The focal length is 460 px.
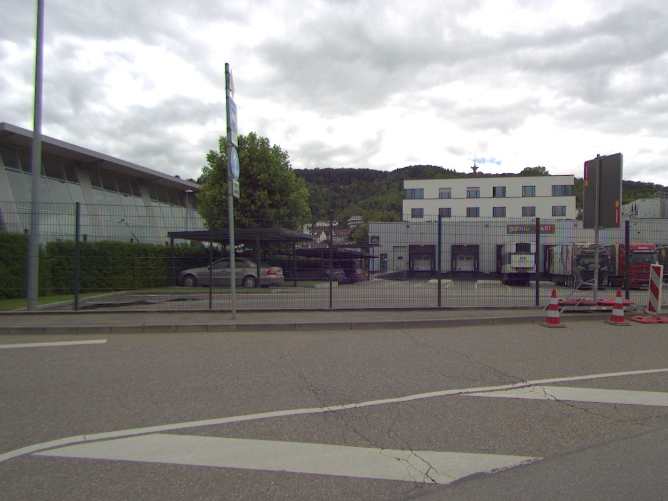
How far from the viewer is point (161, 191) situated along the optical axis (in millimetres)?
49529

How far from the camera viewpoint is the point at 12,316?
8658 mm

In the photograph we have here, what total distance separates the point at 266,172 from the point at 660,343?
2244 cm

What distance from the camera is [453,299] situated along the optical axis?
497 inches

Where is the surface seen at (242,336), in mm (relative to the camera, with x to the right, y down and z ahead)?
(-1425, 1316, 7461)

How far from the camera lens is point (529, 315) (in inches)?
371

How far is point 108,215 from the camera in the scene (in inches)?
1608

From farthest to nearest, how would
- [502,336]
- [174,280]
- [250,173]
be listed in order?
[250,173], [174,280], [502,336]

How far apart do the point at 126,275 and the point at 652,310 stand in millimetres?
17910

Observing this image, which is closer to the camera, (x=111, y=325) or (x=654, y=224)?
(x=111, y=325)

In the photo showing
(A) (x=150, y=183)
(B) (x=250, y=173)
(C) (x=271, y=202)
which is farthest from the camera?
(A) (x=150, y=183)

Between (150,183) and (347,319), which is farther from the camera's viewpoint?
(150,183)

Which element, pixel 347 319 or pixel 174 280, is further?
pixel 174 280

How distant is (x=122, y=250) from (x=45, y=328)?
11641 mm

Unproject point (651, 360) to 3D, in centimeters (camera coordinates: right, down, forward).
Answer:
(445, 147, 603)

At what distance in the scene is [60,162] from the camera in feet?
125

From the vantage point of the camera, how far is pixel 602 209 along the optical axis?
397 inches

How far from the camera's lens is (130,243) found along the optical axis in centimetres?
1958

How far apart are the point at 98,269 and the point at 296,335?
12.8 metres

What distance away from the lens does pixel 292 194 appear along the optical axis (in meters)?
27.3

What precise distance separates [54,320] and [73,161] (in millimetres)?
35869

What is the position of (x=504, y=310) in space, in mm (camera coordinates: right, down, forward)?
(3618, 1228, 9444)

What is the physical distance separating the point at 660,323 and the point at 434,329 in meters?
4.96
